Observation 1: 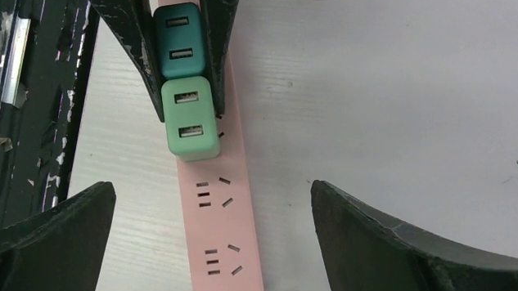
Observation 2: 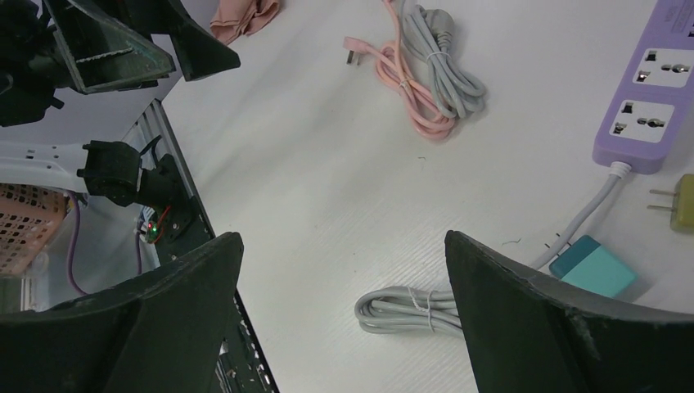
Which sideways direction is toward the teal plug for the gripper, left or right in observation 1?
Left.

